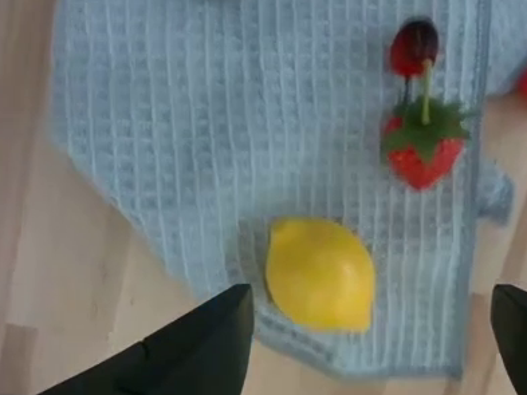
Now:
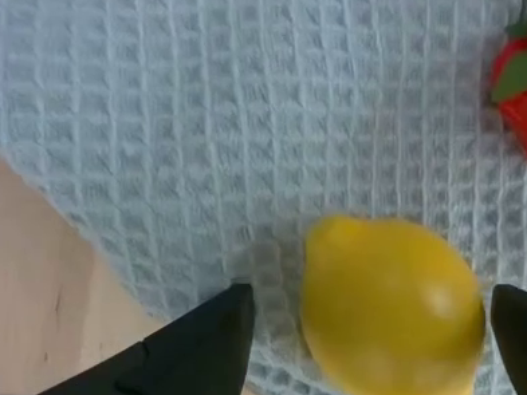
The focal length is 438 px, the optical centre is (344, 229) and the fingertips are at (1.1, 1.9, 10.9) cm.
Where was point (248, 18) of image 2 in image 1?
[238, 96]
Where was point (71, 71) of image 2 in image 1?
[132, 129]
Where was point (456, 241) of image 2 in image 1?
[363, 233]
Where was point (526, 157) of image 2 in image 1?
[406, 182]
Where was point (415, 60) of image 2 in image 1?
[339, 123]
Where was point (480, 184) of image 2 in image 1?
[379, 197]
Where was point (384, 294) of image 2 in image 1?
[316, 263]
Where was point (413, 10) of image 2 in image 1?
[338, 93]
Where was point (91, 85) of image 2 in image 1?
[144, 137]
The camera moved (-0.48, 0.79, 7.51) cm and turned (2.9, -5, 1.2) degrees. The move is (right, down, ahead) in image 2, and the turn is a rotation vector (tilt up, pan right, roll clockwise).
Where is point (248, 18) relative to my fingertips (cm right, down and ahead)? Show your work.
Match in image 1: (238, 96)
Lens distortion: small
With the camera's turn undone = (238, 96) rotated by (-2.9, 5, -1.2) degrees = (276, 124)
Shift in y = 124 − 18 = 106 px
Pixels from centre = 124 − 229 = -105 px
Depth = (focal length × move down − pixels from centre × move ahead) / shift = (438 × 0.79 − (-105) × 7.51) / 106 = (346.02 − (-788.55)) / 106 = 1134.57 / 106 = 10.7 cm
Right of the camera = (x − centre x) × depth / focal length = (248 − 344) × 10.7 / 438 = -2.3 cm
Down from the camera = (y − centre y) × depth / focal length = (18 − 229) × 10.7 / 438 = -5.2 cm
From the fingertips = (right, down, depth) − fingertips = (-2.3, -5.2, 10.7) − (1.1, 1.9, 10.9) = (-3.4, -7.1, -0.2) cm
If I closed now, would that point be between the fingertips? no
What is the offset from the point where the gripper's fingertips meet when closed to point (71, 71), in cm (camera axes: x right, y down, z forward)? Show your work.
Match in image 1: (132, 129)
Lens distortion: small
With the camera's turn undone = (132, 129) rotated by (-2.9, 5, -1.2) degrees = (177, 159)
Shift in x = 177 − 71 = 106 px
Pixels from centre = 177 − 344 = -167 px
Depth = (focal length × move right − pixels from centre × move ahead) / shift = (438 × (-0.48) − (-167) × 7.51) / 106 = (-210.24 − (-1254.17)) / 106 = 1043.93 / 106 = 9.8 cm
Right of the camera = (x − centre x) × depth / focal length = (71 − 344) × 9.8 / 438 = -6.1 cm
Down from the camera = (y − centre y) × depth / focal length = (71 − 229) × 9.8 / 438 = -3.5 cm
From the fingertips = (right, down, depth) − fingertips = (-6.1, -3.5, 9.8) − (1.1, 1.9, 10.9) = (-7.2, -5.4, -1.1) cm
If I closed now, would that point be between the fingertips? no
